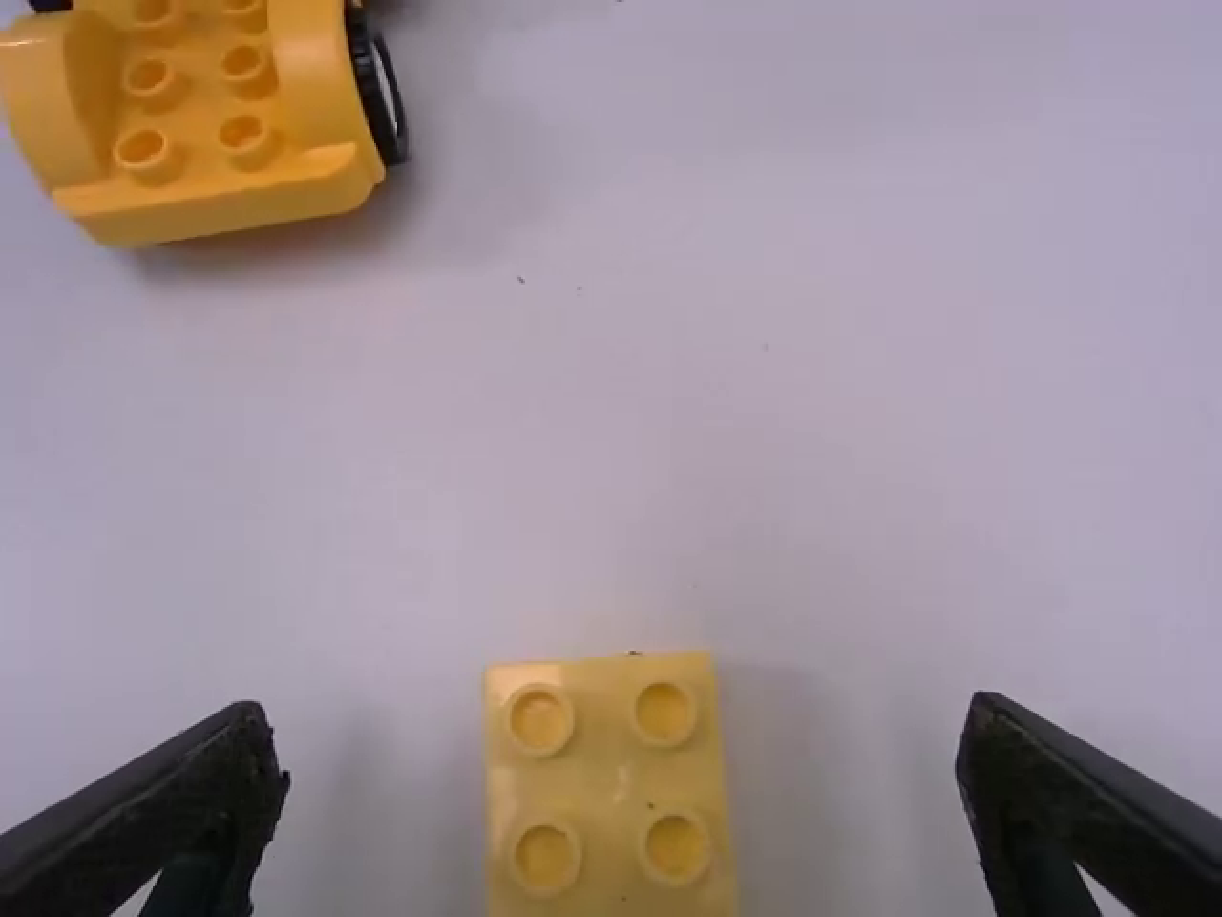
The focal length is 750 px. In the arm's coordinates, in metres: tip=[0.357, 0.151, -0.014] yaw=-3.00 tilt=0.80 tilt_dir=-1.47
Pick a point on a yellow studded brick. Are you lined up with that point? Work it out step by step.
Yellow studded brick: pixel (608, 776)
Spot straight below the gripper: (618, 741)
Error right in the image ≈ -0.002 m
Error up in the image ≈ -0.004 m
Image right, in the arm's axes = (cos(yaw), sin(yaw)) = (cos(-3.00), sin(-3.00)) = (-0.990, -0.141)
Image up, in the arm's axes = (-sin(yaw), cos(yaw)) = (0.141, -0.990)
Move = error right × image right + error up × image up = -0.002 × (-0.990, -0.141) + (-0.004) × (0.141, -0.990) = (0.001, 0.004) m
Goal = tip + move = (0.357, 0.151) + (0.001, 0.004) = (0.358, 0.155) m
Length of the move = √(0.001² + 0.004²) = 0.004 m
Lined up (within 0.02 m)? 0.004 < 0.02, so yes
